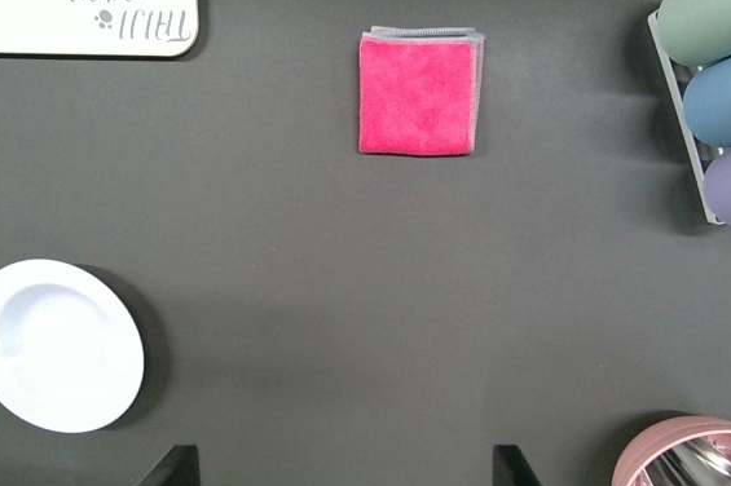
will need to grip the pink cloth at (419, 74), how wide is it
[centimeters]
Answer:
That'd be about 12.0 centimeters.
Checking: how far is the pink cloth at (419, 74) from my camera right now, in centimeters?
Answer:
About 50.2 centimeters.
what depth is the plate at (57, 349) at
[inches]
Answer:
I'd say 24.5 inches.
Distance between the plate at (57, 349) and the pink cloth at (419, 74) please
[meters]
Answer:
Somewhere around 0.543 meters.
